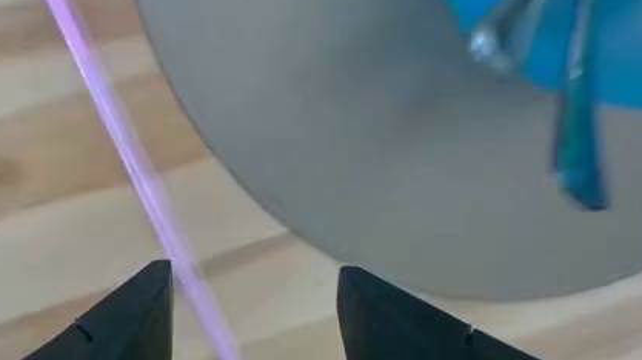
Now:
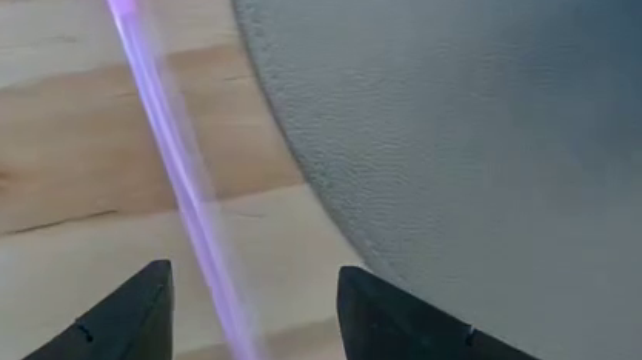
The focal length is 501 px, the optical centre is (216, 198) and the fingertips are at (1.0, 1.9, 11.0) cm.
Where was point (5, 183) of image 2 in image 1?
[16, 176]
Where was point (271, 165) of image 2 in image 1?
[189, 146]
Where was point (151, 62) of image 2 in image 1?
[103, 88]
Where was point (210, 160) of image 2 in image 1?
[148, 149]
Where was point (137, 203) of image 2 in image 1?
[104, 181]
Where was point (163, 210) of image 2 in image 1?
[121, 184]
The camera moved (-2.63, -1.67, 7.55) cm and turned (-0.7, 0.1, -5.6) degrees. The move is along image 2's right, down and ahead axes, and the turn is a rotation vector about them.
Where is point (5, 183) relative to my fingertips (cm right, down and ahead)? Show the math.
Same point in image 1: (16, 176)
Lens distortion: small
Corrected for the turn = (16, 176) rotated by (0.7, -0.1, 5.6) degrees = (18, 150)
Parallax in y = 150 - 183 = -33 px
Pixels from centre = 150 - 198 = -48 px
Depth = (focal length * move down - pixels from centre * move ahead) / parallax = (501 * (-1.67) - (-48) * 7.55) / (-33) = (-836.67 - (-362.4)) / (-33) = -474.27 / (-33) = 14.4 cm
Right of the camera = (x - centre x) * depth / focal length = (5 - 216) * 14.4 / 501 = -6.1 cm
Down from the camera = (y - centre y) * depth / focal length = (183 - 198) * 14.4 / 501 = -0.4 cm
From the fingertips = (right, down, depth) - fingertips = (-6.1, -0.4, 14.4) - (1.0, 1.9, 11.0) = (-7.1, -2.3, 3.4) cm
Between the fingers? no
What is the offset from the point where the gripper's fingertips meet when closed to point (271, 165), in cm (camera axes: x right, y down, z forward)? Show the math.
Same point in image 1: (189, 146)
Lens distortion: small
Corrected for the turn = (189, 146) rotated by (0.7, -0.1, 5.6) degrees = (194, 137)
Parallax in x = 194 - 271 = -77 px
Pixels from centre = 194 - 216 = -22 px
Depth = (focal length * move right - pixels from centre * move ahead) / parallax = (501 * (-2.63) - (-22) * 7.55) / (-77) = (-1317.63 - (-166.1)) / (-77) = -1151.53 / (-77) = 15.0 cm
Right of the camera = (x - centre x) * depth / focal length = (271 - 216) * 15.0 / 501 = 1.6 cm
Down from the camera = (y - centre y) * depth / focal length = (165 - 198) * 15.0 / 501 = -1.0 cm
From the fingertips = (right, down, depth) - fingertips = (1.6, -1.0, 15.0) - (1.0, 1.9, 11.0) = (0.6, -2.9, 4.0) cm
Between the fingers? no
